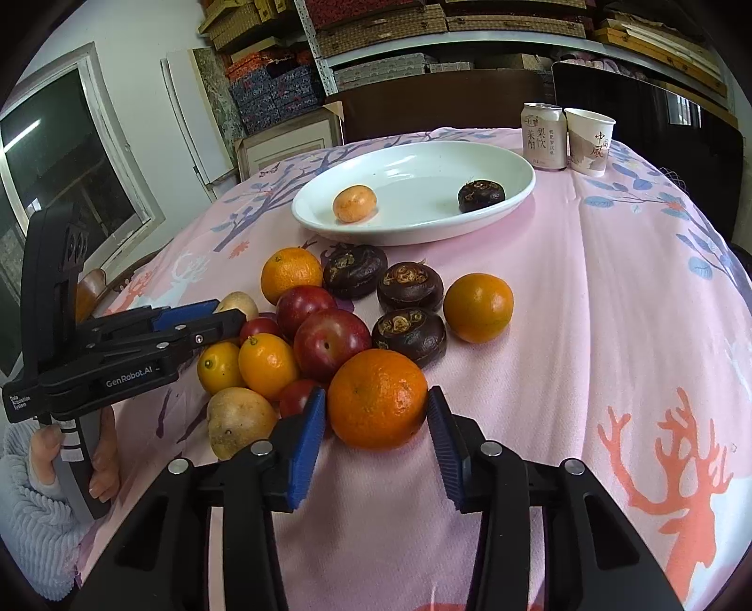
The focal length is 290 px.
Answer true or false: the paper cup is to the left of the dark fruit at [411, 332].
false

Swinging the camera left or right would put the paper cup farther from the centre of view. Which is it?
left

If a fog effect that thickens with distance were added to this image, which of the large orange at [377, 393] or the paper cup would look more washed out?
the paper cup

